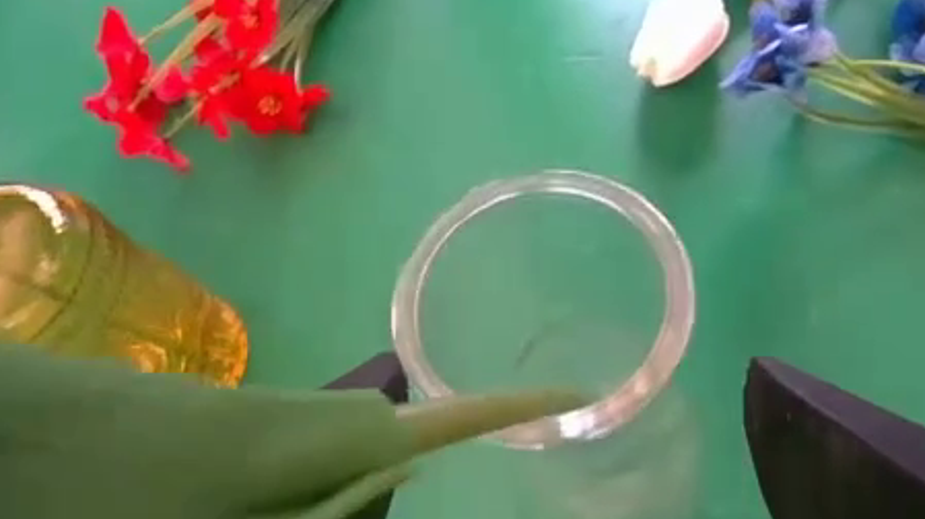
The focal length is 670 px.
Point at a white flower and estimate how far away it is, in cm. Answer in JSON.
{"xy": [687, 21], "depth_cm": 29.4}
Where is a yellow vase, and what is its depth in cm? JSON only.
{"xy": [5, 262], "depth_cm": 19.2}
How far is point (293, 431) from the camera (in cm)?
7.4
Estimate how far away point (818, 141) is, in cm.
28.6
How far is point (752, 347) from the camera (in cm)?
25.0
